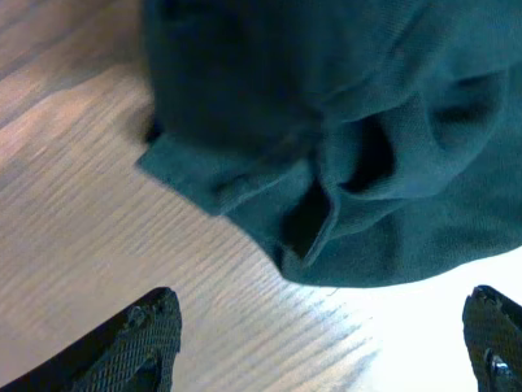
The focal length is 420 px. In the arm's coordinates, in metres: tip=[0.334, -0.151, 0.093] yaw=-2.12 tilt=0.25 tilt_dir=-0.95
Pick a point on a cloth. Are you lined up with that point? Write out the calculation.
Cloth: pixel (325, 98)
Going straight down, the gripper lands at: (302, 199)
Gap right in the picture: about 0.005 m
Gap up in the picture: about 0.044 m
Picture right, in the arm's axes = (cos(yaw), sin(yaw)) = (cos(-2.12), sin(-2.12)) = (-0.522, -0.853)
Picture up, in the arm's axes = (-sin(yaw), cos(yaw)) = (0.853, -0.522)
Move = gap right * picture right + gap up * picture up = 0.005 * (-0.522, -0.853) + 0.044 * (0.853, -0.522) = (0.035, -0.027) m
Target = tip + move = (0.334, -0.151) + (0.035, -0.027) = (0.369, -0.178) m
Distance to move = sqrt(0.035^2 + (-0.027)^2) = 0.044 m
Lined up (within 0.02 m)? 0.044 >= 0.02, so no
